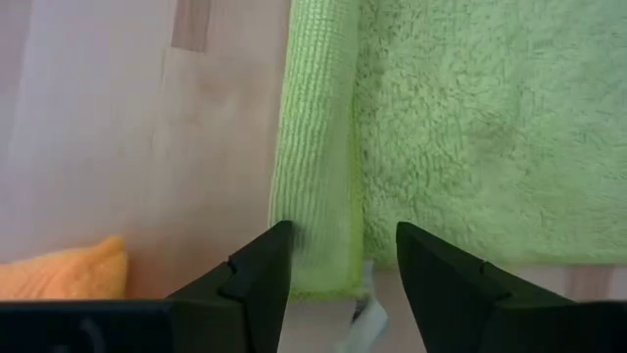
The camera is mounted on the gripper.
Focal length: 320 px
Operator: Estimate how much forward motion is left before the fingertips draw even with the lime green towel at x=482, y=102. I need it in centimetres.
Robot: 3.8 centimetres
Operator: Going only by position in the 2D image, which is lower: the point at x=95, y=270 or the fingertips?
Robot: The point at x=95, y=270
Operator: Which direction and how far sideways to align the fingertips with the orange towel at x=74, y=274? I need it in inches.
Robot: Left 3.0 inches
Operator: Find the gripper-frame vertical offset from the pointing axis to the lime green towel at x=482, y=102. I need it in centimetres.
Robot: Up 4.1 centimetres
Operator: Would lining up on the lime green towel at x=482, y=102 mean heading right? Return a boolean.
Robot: True
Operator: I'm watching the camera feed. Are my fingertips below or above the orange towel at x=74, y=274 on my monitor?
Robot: Above
